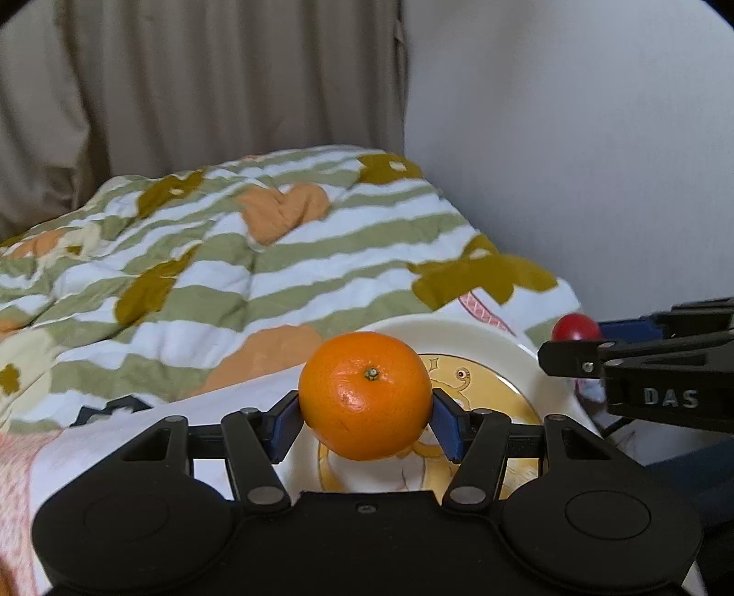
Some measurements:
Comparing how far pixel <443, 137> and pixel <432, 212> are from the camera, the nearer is pixel <432, 212>.
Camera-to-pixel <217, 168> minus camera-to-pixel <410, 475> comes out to 70 cm.
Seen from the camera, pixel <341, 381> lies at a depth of 12 cm.
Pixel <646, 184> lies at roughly 43 cm from the camera.
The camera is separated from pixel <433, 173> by 106 cm.
